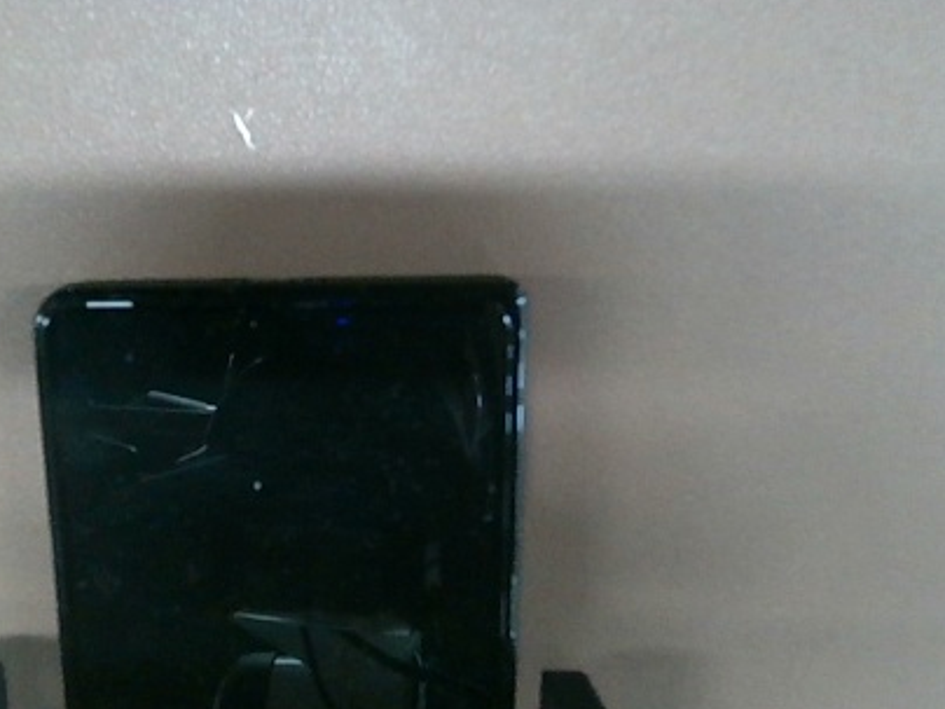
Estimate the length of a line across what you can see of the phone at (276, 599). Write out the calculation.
Real span: about 6.8 cm
Endpoints: (59, 599), (515, 599)
Apparent span = 515 - 59 = 456 px
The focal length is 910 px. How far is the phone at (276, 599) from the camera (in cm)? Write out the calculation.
Depth = focal length * real span / apparent span = 910 * 6.8 / 456 = 13.6 cm
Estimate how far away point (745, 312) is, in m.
0.14
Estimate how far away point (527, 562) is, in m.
0.15
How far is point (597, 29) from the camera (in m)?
0.13
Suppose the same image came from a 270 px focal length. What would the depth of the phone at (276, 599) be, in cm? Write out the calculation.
Depth = focal length * real span / apparent span = 270 * 6.8 / 456 = 4.0 cm
